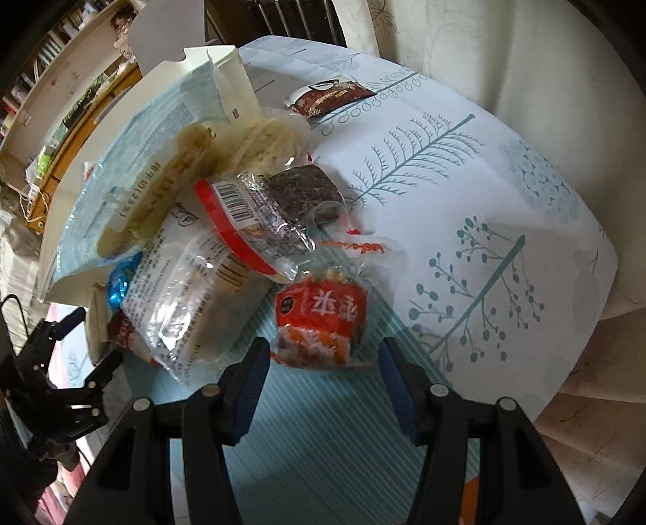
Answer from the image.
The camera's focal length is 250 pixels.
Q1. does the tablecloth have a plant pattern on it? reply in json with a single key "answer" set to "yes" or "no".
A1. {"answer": "yes"}

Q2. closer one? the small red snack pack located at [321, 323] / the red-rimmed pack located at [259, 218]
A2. small red snack pack

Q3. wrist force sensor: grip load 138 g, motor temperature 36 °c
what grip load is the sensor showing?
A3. the grip load reads 138 g.

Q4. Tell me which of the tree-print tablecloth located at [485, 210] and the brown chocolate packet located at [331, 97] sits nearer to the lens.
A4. tree-print tablecloth

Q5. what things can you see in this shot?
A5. there are several food packets and a cream-coloured box on a table with a leafy tablecloth, plus black gripper jaws, a curtain and some shelves behind.

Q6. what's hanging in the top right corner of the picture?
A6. a cream curtain

